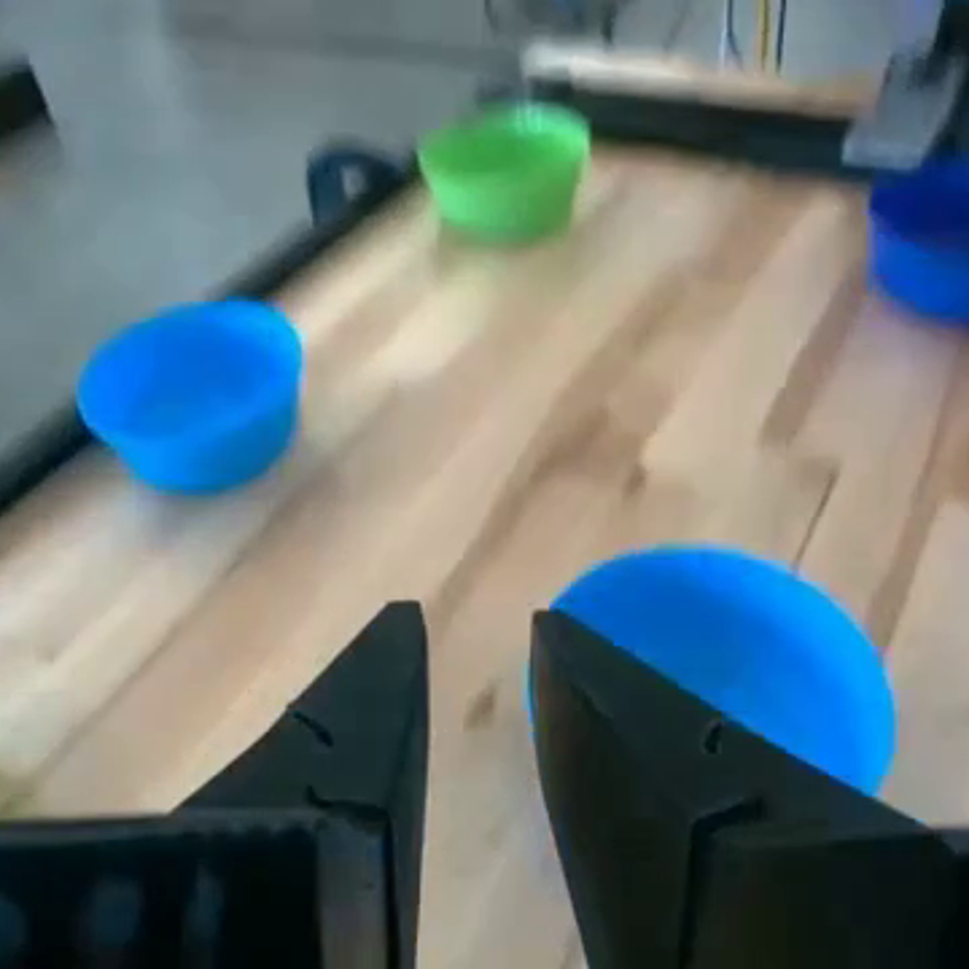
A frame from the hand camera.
Q: Which half of the frame is the worse place to drop a tool that must not touch the small bowl at pixel (701, 606), left or right? Format: JSON
A: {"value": "right"}
Q: Turning the picture 90 degrees clockwise into portrait, which half would hold the blue bowl at pixel (192, 380), the top or bottom? Format: JSON
A: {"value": "top"}
